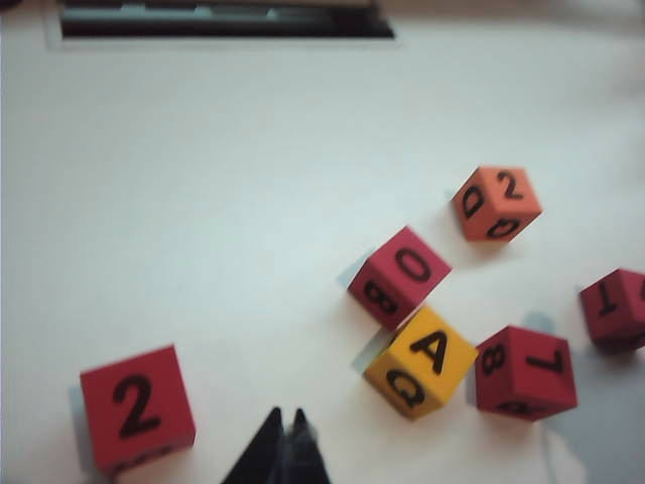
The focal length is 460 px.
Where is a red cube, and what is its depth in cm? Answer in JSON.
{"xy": [139, 418], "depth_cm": 24.6}
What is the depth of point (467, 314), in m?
0.401
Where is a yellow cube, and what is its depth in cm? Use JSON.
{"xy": [417, 372], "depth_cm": 30.4}
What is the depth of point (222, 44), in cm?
49.0
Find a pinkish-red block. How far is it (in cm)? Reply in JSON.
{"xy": [399, 274], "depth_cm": 34.1}
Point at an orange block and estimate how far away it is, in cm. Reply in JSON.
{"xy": [496, 204], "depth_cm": 40.7}
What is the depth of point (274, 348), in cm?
33.8
